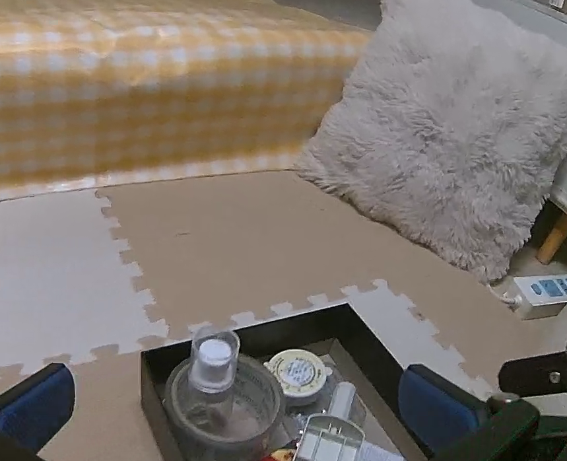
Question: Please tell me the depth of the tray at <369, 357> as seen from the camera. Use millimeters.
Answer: The camera sees the tray at <369, 357> at a depth of 416 millimeters.

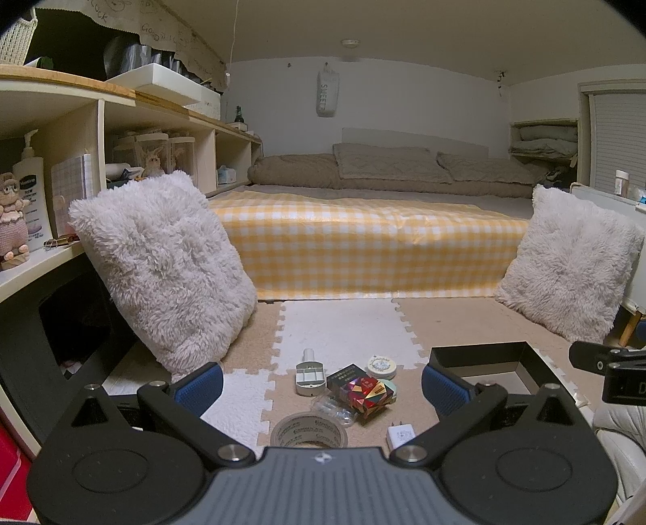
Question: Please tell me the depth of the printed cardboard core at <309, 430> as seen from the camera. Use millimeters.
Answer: The camera sees the printed cardboard core at <309, 430> at a depth of 358 millimeters.

